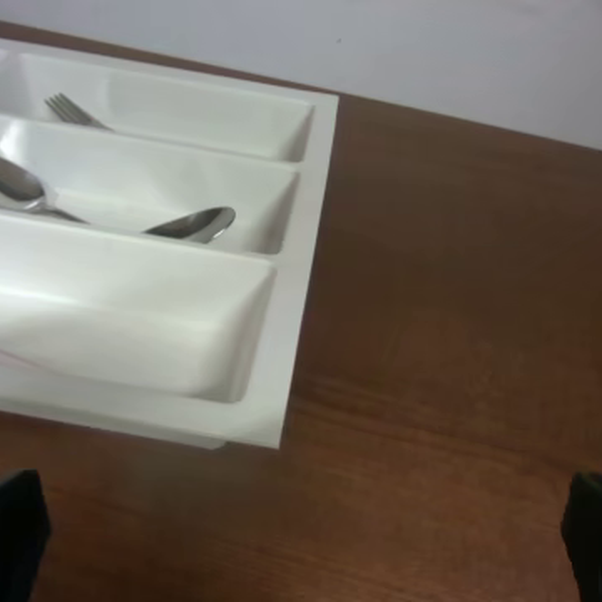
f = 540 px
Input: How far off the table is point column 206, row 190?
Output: It's 2.3 cm up.
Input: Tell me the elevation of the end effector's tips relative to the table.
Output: The drop is 14.2 cm.
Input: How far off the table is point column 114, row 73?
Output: It's 4.7 cm up.
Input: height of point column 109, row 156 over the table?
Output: It's 3.4 cm up.
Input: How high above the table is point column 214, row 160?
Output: It's 4.4 cm up.
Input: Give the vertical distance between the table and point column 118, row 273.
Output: Its height is 2.7 cm.
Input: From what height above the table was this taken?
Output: The camera is at 23.2 cm.
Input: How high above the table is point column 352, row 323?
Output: It's 0.0 cm up.
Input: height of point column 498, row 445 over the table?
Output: Its height is 0.0 cm.
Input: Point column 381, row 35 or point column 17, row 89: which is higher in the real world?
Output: It's point column 381, row 35.
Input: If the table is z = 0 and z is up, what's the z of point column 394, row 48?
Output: Its height is 5.5 cm.
